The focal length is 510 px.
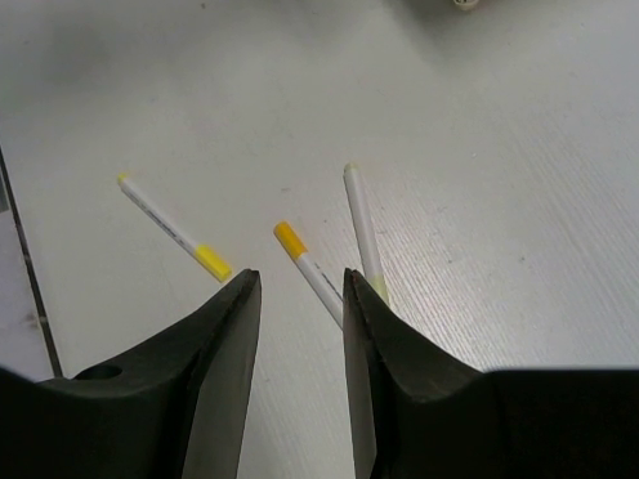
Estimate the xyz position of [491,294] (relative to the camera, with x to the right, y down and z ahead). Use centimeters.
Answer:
(12.5, 4.0, 36.7)

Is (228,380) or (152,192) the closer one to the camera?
(228,380)

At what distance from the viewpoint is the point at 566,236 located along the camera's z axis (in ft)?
1.24

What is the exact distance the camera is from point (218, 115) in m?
0.42

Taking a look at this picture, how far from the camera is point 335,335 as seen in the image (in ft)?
1.19

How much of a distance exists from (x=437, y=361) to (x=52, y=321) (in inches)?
14.40

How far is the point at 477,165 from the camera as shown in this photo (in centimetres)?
39.7

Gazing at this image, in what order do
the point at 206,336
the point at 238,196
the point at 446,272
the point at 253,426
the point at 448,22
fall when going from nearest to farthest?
the point at 206,336, the point at 253,426, the point at 446,272, the point at 238,196, the point at 448,22

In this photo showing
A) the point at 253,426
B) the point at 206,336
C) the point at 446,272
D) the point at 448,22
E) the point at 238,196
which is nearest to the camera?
the point at 206,336

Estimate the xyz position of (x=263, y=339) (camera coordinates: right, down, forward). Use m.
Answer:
(-0.040, 0.072, 0.365)

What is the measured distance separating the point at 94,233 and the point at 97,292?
0.05m

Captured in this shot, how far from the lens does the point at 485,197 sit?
0.39 metres

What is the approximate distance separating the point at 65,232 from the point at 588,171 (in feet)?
1.36

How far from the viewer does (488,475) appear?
35 mm

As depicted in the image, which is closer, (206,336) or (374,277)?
(206,336)

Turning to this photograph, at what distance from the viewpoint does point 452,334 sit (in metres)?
0.36

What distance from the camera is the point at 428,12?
1.449ft

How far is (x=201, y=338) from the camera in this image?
94mm

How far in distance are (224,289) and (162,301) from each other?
0.873 ft

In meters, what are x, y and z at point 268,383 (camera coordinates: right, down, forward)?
(-0.036, 0.100, 0.356)

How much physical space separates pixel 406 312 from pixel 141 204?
0.22 metres

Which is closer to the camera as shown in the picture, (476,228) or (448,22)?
(476,228)
